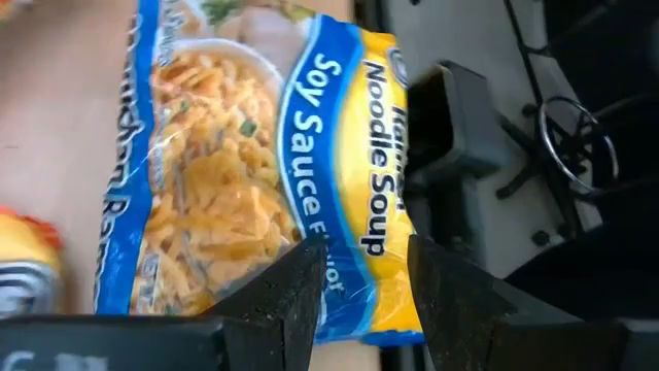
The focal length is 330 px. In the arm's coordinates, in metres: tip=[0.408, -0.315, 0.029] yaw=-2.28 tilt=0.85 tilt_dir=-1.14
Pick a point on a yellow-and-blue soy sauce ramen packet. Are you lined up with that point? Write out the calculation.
Yellow-and-blue soy sauce ramen packet: pixel (257, 176)
Going straight down, the gripper lands at: (349, 253)
Offset right in the image ≈ -0.034 m
Offset up in the image ≈ 0.023 m
Image right, in the arm's axes = (cos(yaw), sin(yaw)) = (cos(-2.28), sin(-2.28)) = (-0.651, -0.759)
Image up, in the arm's axes = (-sin(yaw), cos(yaw)) = (0.759, -0.651)
Move = offset right × image right + offset up × image up = -0.034 × (-0.651, -0.759) + 0.023 × (0.759, -0.651) = (0.040, 0.011) m
Goal = tip + move = (0.408, -0.315) + (0.040, 0.011) = (0.448, -0.304) m
Length of the move = √(0.040² + 0.011²) = 0.041 m
Lined up (within 0.02 m)? 0.041 ≥ 0.02, so no
